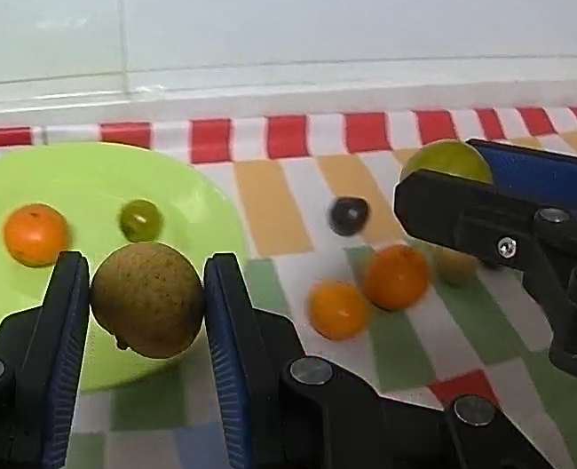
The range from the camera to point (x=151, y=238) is 342 millimeters.
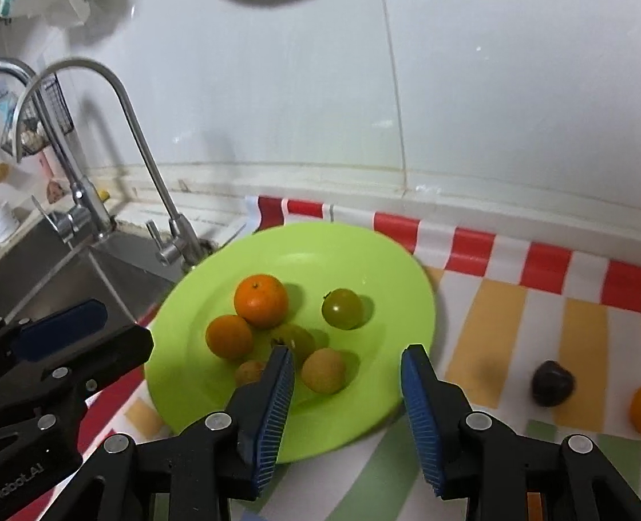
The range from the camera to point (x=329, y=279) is 286 millimeters.
